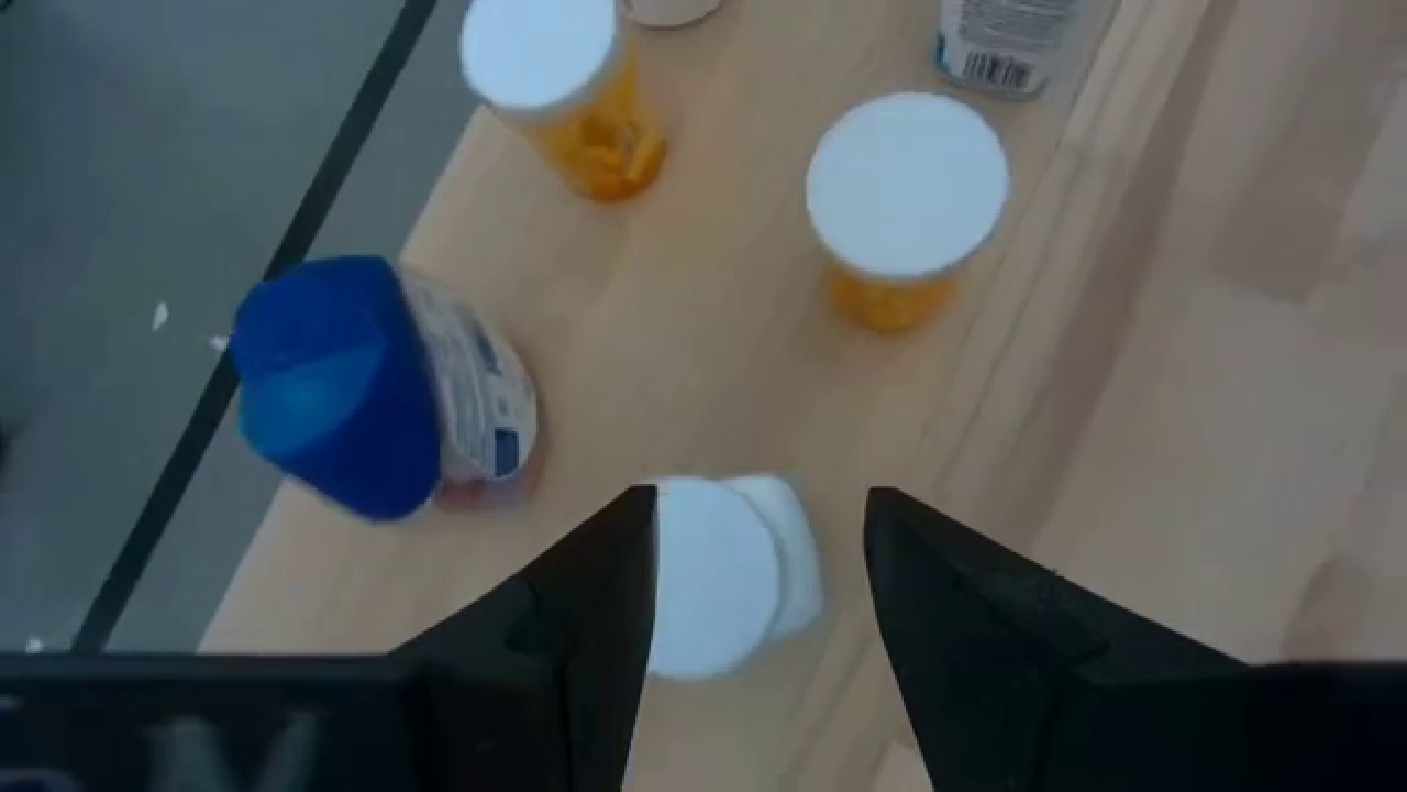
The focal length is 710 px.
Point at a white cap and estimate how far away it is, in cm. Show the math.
Position in the image: (906, 177)
Endpoints: (807, 187), (1007, 187)
Size in the image = 1007 − 807 = 200 px
Actual size ≈ 4.4 cm
Distance from the camera = focal length × actual size ÷ size in the image = 710 × 4.4 ÷ 200 = 15.6 cm
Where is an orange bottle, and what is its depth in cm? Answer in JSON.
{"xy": [544, 51], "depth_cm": 18.5}
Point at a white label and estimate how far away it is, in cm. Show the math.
Position in the image: (486, 394)
Endpoints: (460, 303), (499, 477)
Size in the image = √((499 − 460)² + (477 − 303)²) = 178 px
Actual size ≈ 5.2 cm
Distance from the camera = focal length × actual size ÷ size in the image = 710 × 5.2 ÷ 178 = 20.7 cm
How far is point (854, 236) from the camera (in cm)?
16.2
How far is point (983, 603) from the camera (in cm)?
7.1
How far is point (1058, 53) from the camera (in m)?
0.208
